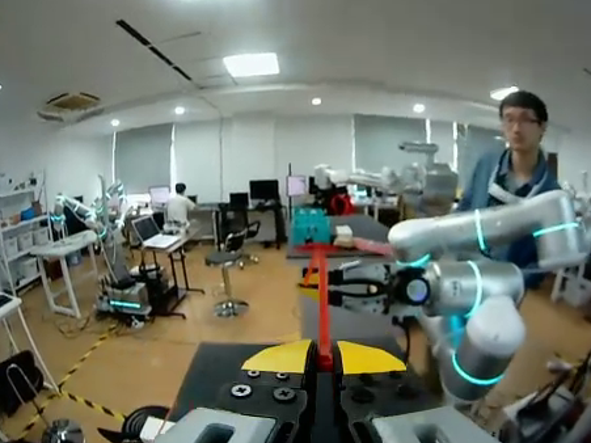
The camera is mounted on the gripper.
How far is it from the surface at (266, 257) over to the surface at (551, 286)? Looks like 4.23 m.
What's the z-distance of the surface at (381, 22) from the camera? The depth is 1.82 m.
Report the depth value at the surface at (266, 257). 4.35 m.
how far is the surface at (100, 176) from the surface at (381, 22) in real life Roughly 3.13 m in a straight line.
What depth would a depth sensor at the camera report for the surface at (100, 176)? Roughly 2.44 m.
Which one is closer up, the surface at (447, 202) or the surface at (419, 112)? That's the surface at (447, 202).
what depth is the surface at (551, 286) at It's about 2.38 m away.
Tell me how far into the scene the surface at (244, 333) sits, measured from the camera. Looks like 2.24 m.
